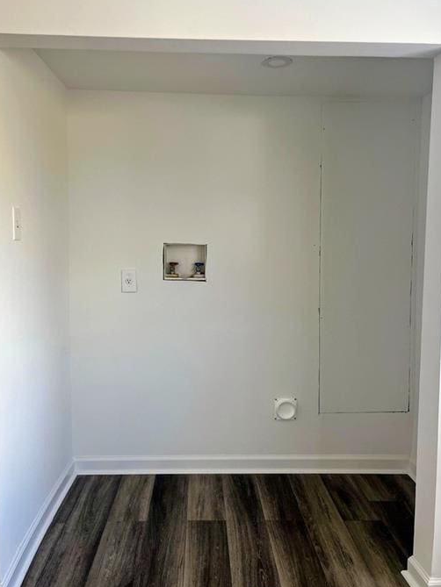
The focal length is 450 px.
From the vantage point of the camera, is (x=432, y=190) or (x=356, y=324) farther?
(x=356, y=324)

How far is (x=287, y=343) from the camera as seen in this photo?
8.89 feet

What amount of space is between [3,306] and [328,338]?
178 cm

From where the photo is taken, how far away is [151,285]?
265 centimetres

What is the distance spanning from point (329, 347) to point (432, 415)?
964 millimetres

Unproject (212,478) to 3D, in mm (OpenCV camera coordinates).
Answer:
(-49, 1091, 2694)

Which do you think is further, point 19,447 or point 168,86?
point 168,86

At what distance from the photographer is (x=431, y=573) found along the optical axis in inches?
71.3

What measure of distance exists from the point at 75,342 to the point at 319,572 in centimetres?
171

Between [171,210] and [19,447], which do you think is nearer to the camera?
[19,447]

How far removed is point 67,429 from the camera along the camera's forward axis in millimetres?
2619

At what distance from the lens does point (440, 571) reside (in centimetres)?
181

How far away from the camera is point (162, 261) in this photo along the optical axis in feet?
8.65

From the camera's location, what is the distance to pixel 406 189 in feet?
8.72

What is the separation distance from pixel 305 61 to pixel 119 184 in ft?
3.89

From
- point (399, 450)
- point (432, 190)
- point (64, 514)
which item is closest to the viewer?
point (432, 190)

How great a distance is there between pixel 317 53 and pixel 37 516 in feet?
7.62

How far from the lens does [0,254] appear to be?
1.70 metres

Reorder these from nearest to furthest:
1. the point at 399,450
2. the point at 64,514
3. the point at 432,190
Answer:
the point at 432,190, the point at 64,514, the point at 399,450

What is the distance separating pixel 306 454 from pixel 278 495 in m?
0.36

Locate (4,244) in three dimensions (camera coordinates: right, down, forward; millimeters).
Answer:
(-828, -189, 1741)

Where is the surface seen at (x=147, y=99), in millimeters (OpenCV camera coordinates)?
(-413, -1093, 2542)

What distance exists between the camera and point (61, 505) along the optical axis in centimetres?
242
